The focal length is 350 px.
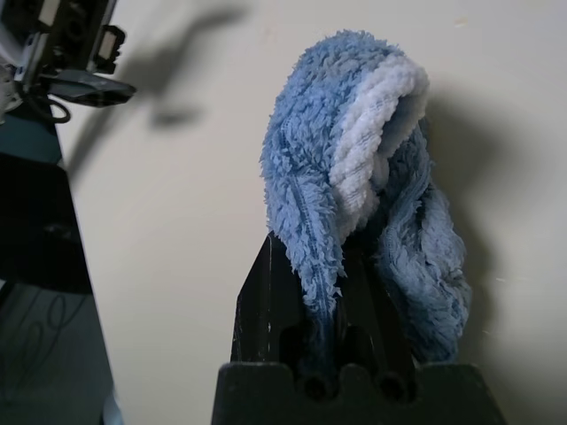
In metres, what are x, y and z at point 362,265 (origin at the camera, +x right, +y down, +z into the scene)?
(0.022, 0.014, 0.092)

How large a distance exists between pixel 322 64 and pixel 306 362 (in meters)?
0.076

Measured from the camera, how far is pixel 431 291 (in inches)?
3.61

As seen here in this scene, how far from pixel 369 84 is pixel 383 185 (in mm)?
29

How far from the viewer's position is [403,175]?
104 millimetres

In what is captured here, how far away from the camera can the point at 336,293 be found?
0.084m

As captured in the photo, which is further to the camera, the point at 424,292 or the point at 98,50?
the point at 98,50

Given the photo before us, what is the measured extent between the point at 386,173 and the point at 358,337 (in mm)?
47

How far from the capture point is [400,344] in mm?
73

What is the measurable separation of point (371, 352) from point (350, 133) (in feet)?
0.168

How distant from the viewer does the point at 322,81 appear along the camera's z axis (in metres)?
0.092

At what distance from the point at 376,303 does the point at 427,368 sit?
0.063 feet

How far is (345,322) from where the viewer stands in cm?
7.7

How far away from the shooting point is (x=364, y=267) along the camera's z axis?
9.2 centimetres

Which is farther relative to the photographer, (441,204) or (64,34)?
(64,34)

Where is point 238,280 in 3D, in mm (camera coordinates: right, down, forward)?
(-18, 31, 159)

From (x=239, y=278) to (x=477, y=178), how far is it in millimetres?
103

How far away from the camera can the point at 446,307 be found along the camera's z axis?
91 mm

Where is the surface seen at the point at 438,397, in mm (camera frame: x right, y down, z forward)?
(28, 33, 61)

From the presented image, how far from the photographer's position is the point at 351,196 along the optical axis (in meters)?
0.090

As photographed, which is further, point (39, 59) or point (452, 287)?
point (39, 59)
